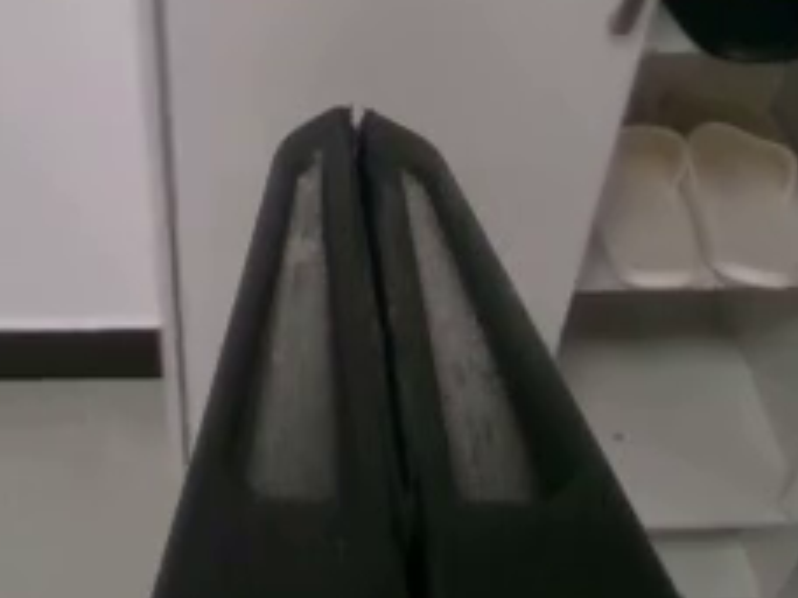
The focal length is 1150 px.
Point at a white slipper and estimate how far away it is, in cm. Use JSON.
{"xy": [743, 166], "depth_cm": 95.9}
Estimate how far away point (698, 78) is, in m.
1.018
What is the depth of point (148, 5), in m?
0.581
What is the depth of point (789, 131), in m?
1.024
